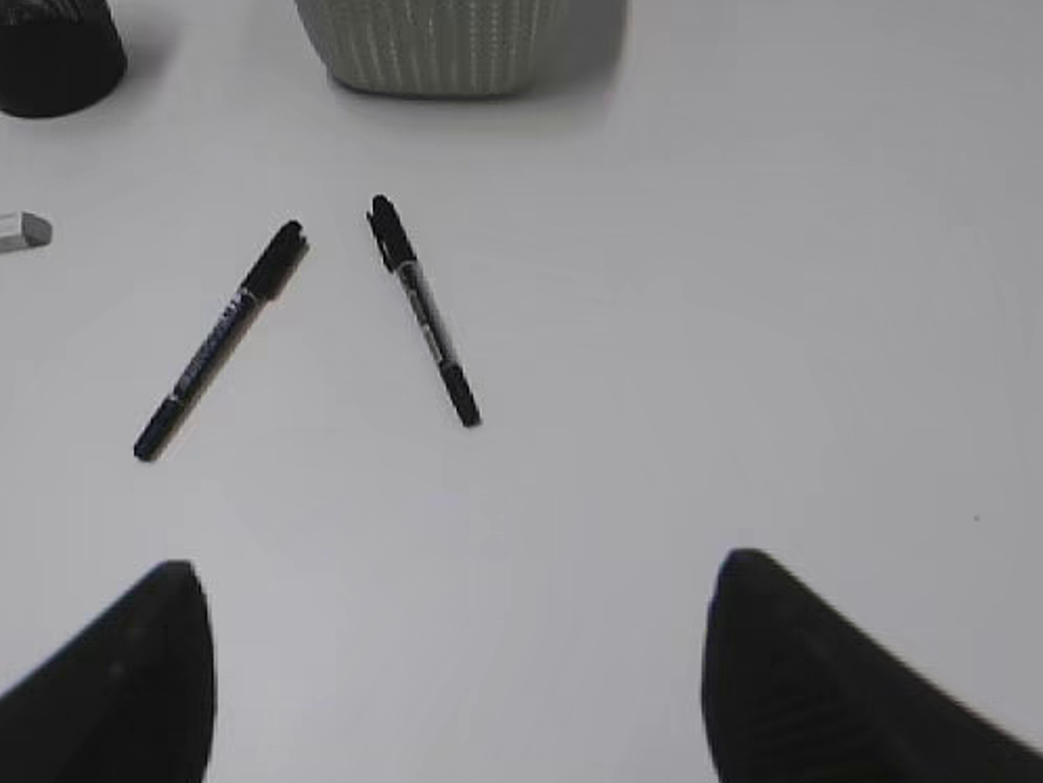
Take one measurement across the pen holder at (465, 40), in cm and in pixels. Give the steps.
Physical span ~ 12.3 cm
Edge pixels: (306, 28), (556, 28)
Apparent span = 556 - 306 = 250 px
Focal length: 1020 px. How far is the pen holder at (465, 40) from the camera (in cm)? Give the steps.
Depth = focal length * physical span / apparent span = 1020 * 12.3 / 250 = 50.2 cm
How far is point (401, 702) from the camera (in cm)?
35.3
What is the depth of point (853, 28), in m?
0.56
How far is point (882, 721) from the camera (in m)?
0.08
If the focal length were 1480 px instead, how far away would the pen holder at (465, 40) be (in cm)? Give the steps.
Depth = focal length * physical span / apparent span = 1480 * 12.3 / 250 = 72.8 cm
